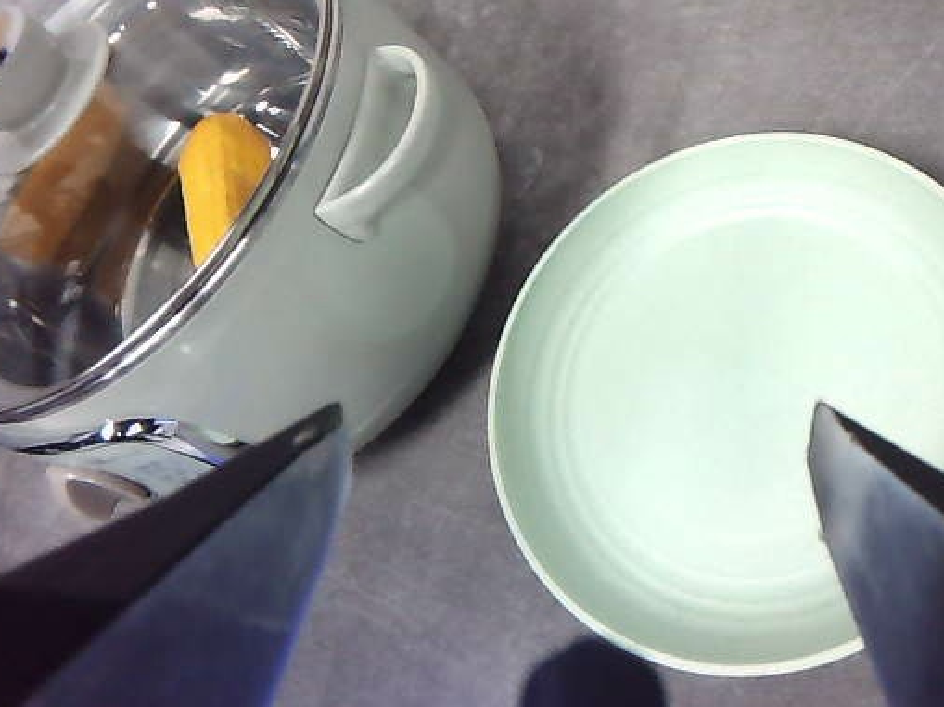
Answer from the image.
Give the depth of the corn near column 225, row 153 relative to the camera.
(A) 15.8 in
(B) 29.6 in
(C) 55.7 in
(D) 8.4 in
(A)
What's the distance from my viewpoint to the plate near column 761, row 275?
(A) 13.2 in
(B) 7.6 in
(A)
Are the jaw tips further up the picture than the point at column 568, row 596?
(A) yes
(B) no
(A)
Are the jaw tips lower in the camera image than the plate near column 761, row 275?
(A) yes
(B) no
(A)
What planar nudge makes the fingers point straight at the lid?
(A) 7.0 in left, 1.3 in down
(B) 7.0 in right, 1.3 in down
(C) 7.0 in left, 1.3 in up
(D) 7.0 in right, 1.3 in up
(C)
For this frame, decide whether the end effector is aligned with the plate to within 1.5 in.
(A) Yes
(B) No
(B)
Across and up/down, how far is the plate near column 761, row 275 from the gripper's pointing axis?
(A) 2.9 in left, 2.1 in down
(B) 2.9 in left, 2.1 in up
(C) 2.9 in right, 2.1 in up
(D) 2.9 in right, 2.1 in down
(D)
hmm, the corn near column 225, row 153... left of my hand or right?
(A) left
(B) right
(A)
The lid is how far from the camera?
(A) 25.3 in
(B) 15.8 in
(B)
